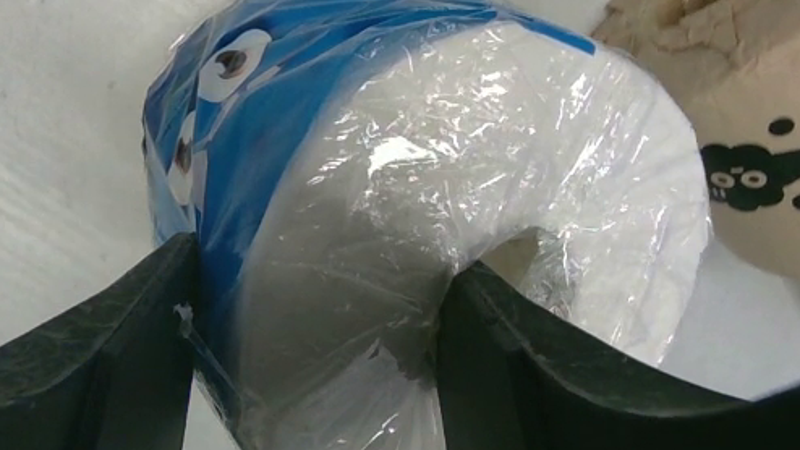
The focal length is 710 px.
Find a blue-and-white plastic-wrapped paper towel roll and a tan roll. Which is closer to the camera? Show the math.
Blue-and-white plastic-wrapped paper towel roll: pixel (397, 133), depth ≈ 11.4 cm
Tan roll: pixel (774, 15), depth ≈ 22.2 cm
Depths: 11.4 < 22.2
Closer: blue-and-white plastic-wrapped paper towel roll
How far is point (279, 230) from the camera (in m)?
0.111
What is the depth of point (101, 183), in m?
0.260
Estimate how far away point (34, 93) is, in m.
0.248
